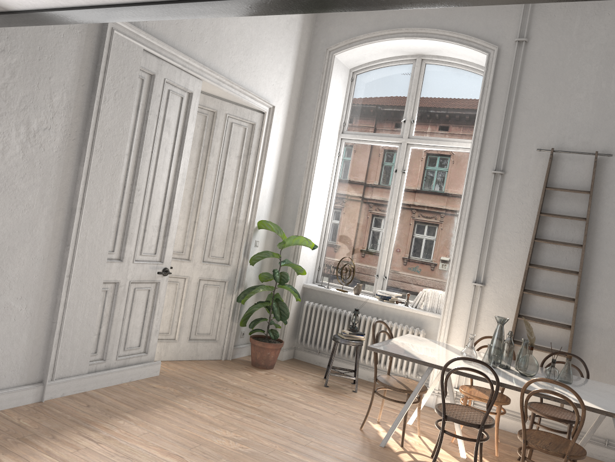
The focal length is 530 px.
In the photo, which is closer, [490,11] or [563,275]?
[563,275]

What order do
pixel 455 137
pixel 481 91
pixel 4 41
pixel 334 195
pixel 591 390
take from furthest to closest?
pixel 334 195, pixel 455 137, pixel 481 91, pixel 591 390, pixel 4 41

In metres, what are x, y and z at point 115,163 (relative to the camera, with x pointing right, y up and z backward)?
(-1.54, 0.57, -4.25)

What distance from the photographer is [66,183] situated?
3.90 metres

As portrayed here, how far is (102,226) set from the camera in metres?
4.24

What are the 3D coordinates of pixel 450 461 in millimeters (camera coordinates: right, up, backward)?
(1126, -1774, -4186)

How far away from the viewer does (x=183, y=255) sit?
5581 millimetres

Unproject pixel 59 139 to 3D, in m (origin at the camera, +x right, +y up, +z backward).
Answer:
(-1.76, 0.68, -3.79)

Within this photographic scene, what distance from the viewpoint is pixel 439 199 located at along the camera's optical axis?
6223 mm

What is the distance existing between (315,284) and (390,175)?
5.40ft

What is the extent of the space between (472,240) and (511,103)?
145 cm

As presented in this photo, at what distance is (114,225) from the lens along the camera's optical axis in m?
4.40

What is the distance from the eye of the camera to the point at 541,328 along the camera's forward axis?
203 inches

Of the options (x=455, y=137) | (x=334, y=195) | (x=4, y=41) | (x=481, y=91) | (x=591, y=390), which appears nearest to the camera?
(x=4, y=41)

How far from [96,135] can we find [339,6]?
2.67 metres

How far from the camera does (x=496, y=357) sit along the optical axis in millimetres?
4364

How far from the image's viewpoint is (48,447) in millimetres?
3277

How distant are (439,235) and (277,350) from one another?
228cm

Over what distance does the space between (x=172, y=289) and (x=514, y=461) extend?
141 inches

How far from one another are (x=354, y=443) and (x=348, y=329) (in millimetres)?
1746

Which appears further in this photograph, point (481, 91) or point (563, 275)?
point (481, 91)

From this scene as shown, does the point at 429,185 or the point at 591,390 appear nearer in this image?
the point at 591,390

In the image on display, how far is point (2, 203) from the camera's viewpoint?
3499 millimetres
